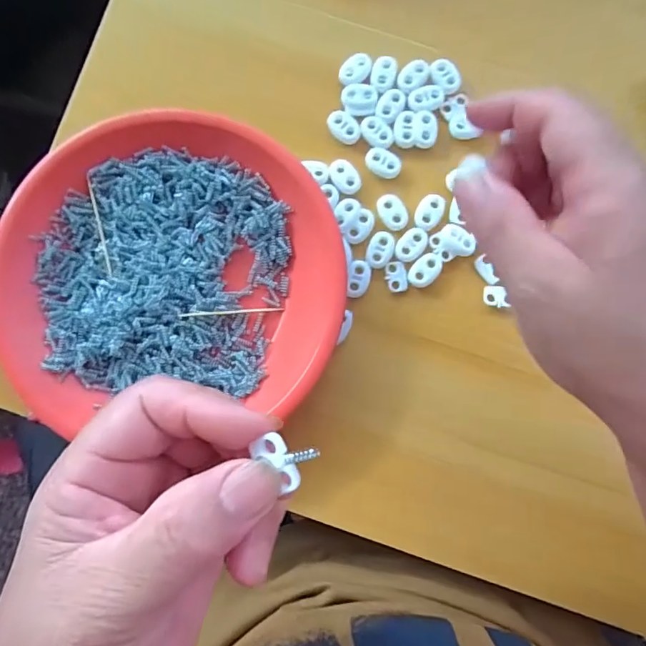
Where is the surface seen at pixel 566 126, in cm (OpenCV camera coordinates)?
(8.3, -6.7, 15.9)

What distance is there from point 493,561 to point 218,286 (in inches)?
8.93

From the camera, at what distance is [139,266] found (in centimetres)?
27.2

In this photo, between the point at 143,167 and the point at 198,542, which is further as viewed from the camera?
the point at 143,167

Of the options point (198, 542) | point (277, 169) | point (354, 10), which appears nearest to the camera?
point (198, 542)

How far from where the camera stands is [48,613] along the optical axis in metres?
0.13

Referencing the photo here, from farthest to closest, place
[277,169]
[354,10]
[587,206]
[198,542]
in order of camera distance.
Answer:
[354,10] > [277,169] > [587,206] > [198,542]

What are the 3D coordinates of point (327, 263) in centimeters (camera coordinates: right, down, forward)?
(0.3, -3.3, 26.0)

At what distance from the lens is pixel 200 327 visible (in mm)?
272

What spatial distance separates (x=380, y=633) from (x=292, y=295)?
18.2cm

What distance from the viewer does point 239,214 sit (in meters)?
0.28

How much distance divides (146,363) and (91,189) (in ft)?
0.35

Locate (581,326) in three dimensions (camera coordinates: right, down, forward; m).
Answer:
(0.088, 0.001, 0.158)

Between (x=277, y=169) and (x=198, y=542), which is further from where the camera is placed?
(x=277, y=169)

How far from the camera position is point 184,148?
274mm

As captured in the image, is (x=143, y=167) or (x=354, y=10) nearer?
(x=143, y=167)

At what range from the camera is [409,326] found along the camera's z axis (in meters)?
0.28

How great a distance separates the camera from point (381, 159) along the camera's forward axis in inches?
11.18

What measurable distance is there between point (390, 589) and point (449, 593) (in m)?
0.04

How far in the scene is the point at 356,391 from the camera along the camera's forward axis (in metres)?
0.28

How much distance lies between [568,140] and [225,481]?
0.516 feet

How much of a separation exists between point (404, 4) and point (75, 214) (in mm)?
353

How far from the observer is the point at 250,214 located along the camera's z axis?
0.28 meters
